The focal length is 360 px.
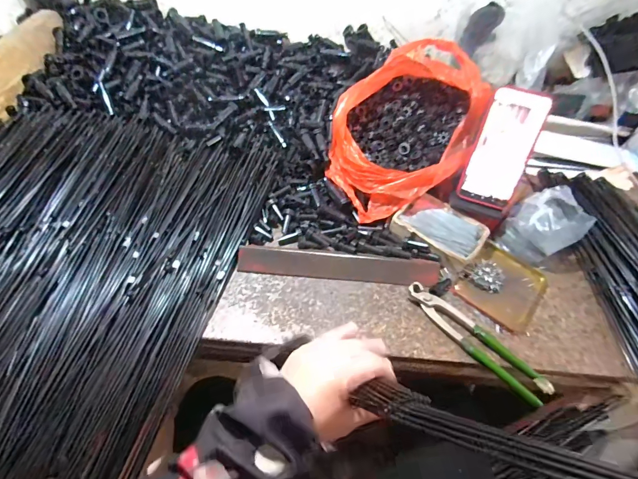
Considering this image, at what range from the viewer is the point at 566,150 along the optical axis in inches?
29.30

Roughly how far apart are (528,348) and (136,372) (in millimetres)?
490

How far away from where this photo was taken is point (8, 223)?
0.524m

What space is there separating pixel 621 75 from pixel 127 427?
3.200 ft

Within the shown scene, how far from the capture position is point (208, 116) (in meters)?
0.696

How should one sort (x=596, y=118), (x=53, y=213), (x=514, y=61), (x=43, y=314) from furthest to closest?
1. (x=596, y=118)
2. (x=514, y=61)
3. (x=53, y=213)
4. (x=43, y=314)

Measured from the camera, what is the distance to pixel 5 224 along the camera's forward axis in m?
0.522

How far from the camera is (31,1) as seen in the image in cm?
73.7

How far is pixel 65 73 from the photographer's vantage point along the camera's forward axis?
68.5cm

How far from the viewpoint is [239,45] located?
0.775 m

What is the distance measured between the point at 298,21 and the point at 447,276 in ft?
2.059

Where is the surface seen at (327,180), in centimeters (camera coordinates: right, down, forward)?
(1.4, -9.9, 60.7)

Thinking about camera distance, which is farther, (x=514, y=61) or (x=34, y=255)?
(x=514, y=61)

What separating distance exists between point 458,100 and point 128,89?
1.986 ft

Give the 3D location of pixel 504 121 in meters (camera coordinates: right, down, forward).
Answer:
(0.264, -0.168, 0.516)

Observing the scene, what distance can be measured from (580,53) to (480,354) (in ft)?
2.226

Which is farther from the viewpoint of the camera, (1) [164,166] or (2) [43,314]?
(1) [164,166]

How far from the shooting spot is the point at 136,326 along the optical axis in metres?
0.463

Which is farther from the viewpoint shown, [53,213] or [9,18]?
[9,18]

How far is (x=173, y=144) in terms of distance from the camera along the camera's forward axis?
0.660 metres

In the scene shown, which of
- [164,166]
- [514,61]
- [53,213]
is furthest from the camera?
[514,61]

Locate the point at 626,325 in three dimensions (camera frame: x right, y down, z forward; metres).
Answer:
(0.411, 0.115, 0.485)

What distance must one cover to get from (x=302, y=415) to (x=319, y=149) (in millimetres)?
455
